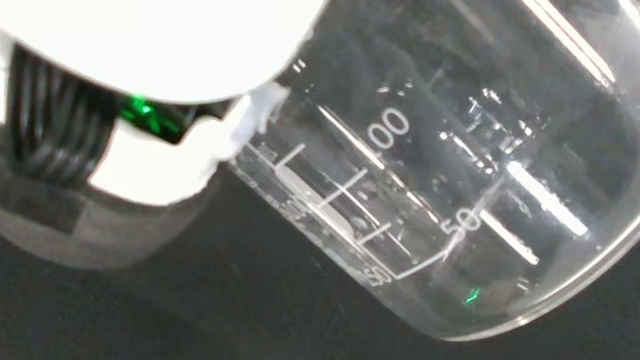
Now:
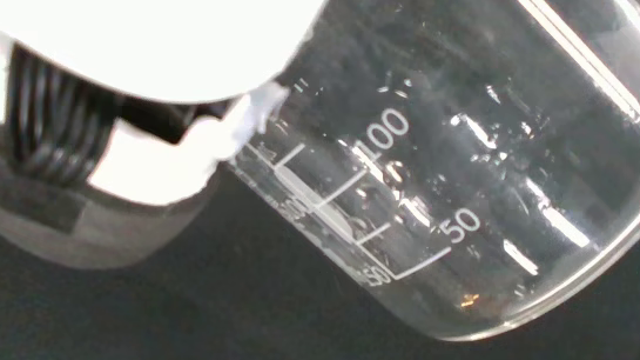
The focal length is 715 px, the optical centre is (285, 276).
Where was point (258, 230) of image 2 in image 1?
[256, 248]
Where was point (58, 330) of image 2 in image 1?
[49, 349]
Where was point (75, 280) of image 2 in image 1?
[68, 299]
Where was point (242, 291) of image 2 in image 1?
[240, 310]
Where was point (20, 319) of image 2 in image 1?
[11, 338]
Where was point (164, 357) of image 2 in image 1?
out of view
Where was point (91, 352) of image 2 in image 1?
out of view
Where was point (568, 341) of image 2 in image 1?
out of view
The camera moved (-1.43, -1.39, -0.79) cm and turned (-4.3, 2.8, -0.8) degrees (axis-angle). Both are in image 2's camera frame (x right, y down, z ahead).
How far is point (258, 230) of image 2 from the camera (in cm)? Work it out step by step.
In image 1: (256, 248)
Lens distortion: small
Corrected for the turn = (256, 248) rotated by (4.3, -2.8, 0.8) degrees = (221, 193)
Disparity in x = 221 - 258 = -37 px
Pixels from centre = 221 - 285 = -64 px
Depth = (focal length × move right - pixels from centre × move ahead) / disparity = (715 × (-1.43) - (-64) × (-0.79)) / (-37) = (-1022.45 - 50.56) / (-37) = -1073.01 / (-37) = 29.0 cm
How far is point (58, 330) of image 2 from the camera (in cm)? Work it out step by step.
In image 1: (49, 349)
Lens distortion: small
Corrected for the turn = (49, 349) rotated by (4.3, -2.8, 0.8) degrees = (10, 292)
Disparity in x = 10 - 58 = -48 px
Pixels from centre = 10 - 285 = -275 px
Depth = (focal length × move right - pixels from centre × move ahead) / disparity = (715 × (-1.43) - (-275) × (-0.79)) / (-48) = (-1022.45 - 217.25) / (-48) = -1239.7 / (-48) = 25.8 cm
